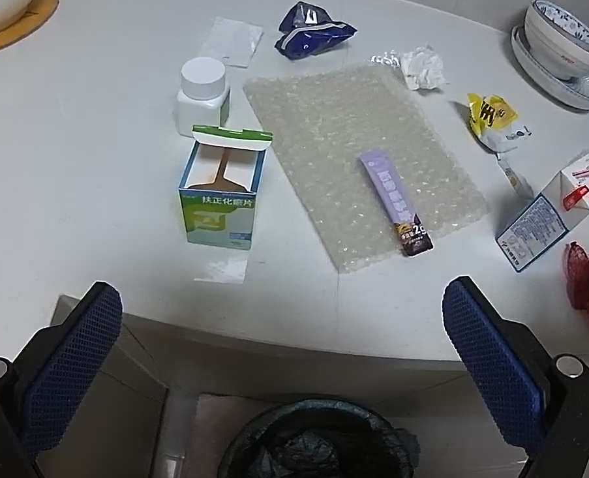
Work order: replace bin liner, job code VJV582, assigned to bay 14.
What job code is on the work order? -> The job code is VJV582.
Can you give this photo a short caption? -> Packaging and wrappers on a white table
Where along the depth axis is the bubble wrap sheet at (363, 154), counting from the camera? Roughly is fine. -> 35 centimeters
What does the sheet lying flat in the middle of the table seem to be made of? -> It seems to be made of clear plastic bubble wrap.
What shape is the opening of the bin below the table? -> Round
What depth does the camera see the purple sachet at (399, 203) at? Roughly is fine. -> 33 centimeters
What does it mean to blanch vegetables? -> Boil briefly, then chill in ice water
